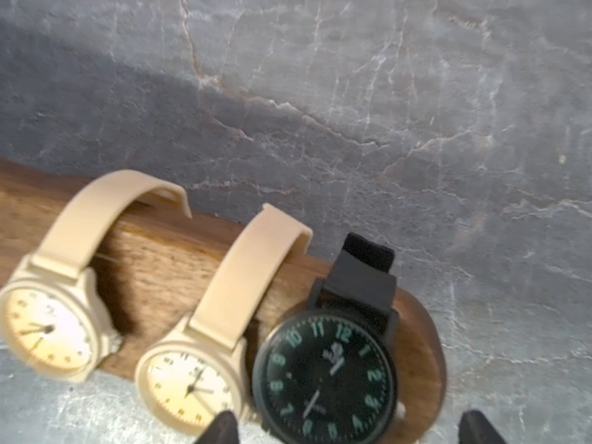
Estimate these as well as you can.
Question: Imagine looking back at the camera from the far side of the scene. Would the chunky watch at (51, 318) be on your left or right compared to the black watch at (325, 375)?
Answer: right

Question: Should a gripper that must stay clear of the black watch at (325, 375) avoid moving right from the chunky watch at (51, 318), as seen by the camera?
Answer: yes

